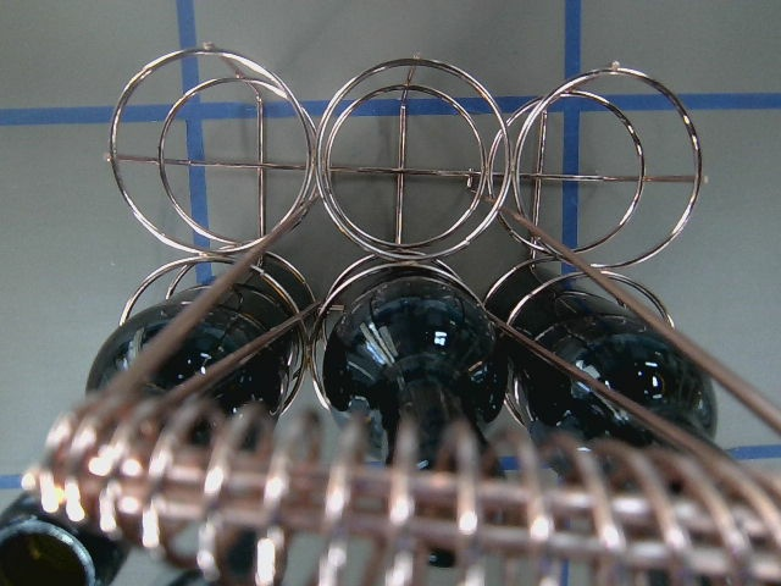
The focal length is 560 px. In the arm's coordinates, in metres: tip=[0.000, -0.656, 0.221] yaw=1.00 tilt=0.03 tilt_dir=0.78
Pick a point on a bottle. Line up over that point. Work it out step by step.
Bottle: at (592, 332)
Where the gripper would land: (436, 501)
Gap right in the picture ≈ 0.064 m
Gap up in the picture ≈ 0.037 m
Picture right, in the arm's axes = (cos(yaw), sin(yaw)) = (cos(1.00), sin(1.00)) = (0.540, 0.841)
Picture up, in the arm's axes = (-sin(yaw), cos(yaw)) = (-0.841, 0.540)
Move = gap right * picture right + gap up * picture up = 0.064 * (0.540, 0.841) + 0.037 * (-0.841, 0.540) = (0.003, 0.074) m
New position = tip + move = (0.000, -0.656) + (0.003, 0.074) = (0.003, -0.582) m
Distance to move = sqrt(0.003^2 + 0.074^2) = 0.074 m
Already lined up (within 0.02 m)? 0.074 >= 0.02, so no
